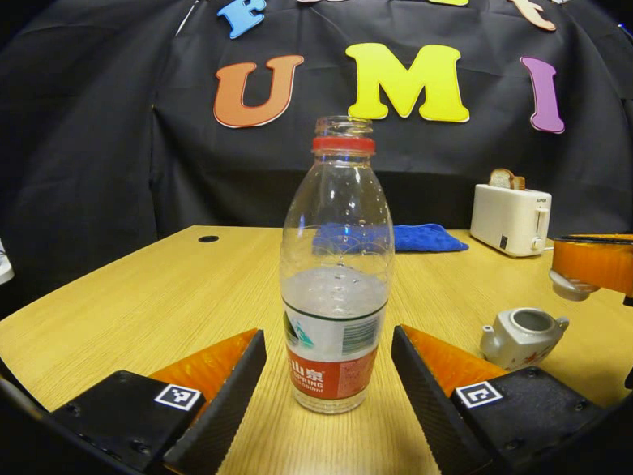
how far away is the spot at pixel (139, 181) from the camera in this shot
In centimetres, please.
Approximately 66.1 centimetres.

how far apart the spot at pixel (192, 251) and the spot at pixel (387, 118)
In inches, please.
Roughly 23.3 inches in a straight line.

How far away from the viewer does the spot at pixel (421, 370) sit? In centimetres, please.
Around 9.3 centimetres.

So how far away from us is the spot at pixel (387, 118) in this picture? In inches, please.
Close to 22.6 inches.

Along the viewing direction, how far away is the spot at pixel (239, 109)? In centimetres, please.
Close to 65.3 centimetres.

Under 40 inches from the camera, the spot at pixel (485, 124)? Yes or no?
yes

